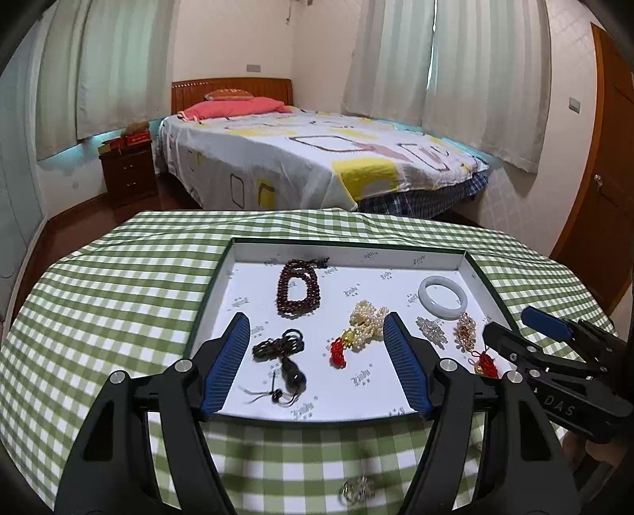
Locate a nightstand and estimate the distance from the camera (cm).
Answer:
[126,174], 138.0 cm

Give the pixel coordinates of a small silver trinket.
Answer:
[356, 491]

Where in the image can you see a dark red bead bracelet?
(297,288)

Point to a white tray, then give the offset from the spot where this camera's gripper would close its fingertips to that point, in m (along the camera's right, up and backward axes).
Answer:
(349, 250), offset (0.040, 0.041, -0.174)

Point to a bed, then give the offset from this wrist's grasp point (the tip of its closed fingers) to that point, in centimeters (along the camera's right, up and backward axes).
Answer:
(317, 158), offset (-0.1, 24.6, -37.3)

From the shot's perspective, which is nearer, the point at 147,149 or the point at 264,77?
the point at 147,149

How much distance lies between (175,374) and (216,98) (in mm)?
2228

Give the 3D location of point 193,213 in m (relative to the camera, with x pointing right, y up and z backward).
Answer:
(-0.257, 0.086, -0.452)

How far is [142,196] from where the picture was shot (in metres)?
1.567

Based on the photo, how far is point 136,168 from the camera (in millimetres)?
1415

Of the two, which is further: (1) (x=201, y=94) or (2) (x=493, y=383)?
(1) (x=201, y=94)

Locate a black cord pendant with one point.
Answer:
(285,361)

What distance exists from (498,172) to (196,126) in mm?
1905

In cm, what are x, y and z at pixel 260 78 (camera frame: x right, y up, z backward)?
(-60.9, 186.5, -203.2)

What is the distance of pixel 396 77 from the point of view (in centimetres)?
141.7

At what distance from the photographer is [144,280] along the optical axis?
0.849 feet

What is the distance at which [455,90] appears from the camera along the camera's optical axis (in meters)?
1.160

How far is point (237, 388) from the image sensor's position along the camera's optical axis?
0.172 metres

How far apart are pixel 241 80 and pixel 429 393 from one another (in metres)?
2.704

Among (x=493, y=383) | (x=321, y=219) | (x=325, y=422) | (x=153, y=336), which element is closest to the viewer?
(x=493, y=383)

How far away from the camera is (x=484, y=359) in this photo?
187mm

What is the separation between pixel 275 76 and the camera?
2.170 metres

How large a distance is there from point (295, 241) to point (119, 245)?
30.9 centimetres
